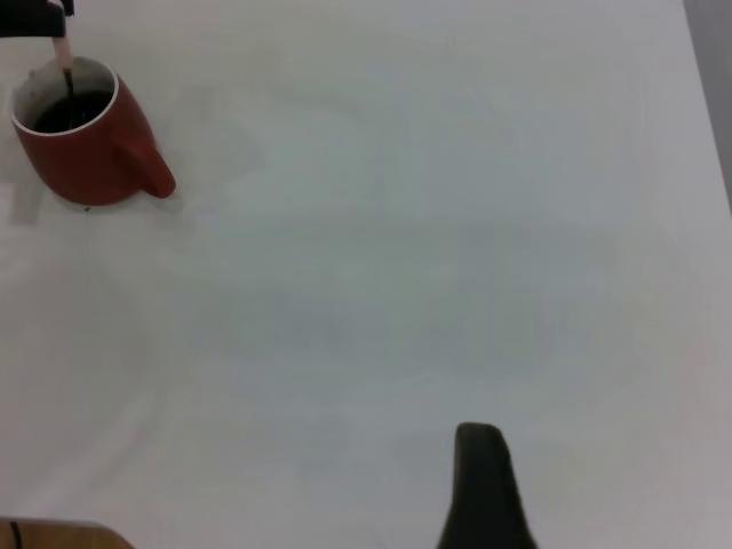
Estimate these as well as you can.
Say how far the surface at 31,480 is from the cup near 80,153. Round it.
It comes to 24 cm.

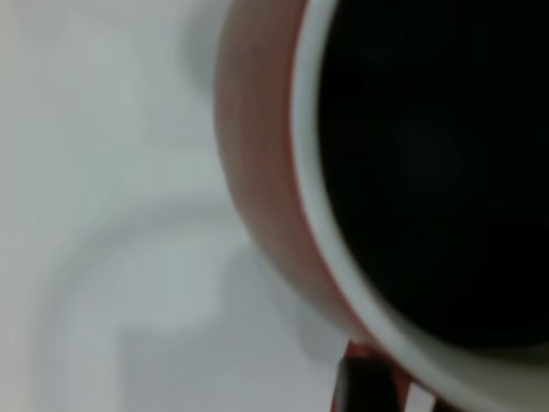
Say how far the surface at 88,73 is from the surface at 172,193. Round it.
It comes to 4 cm.

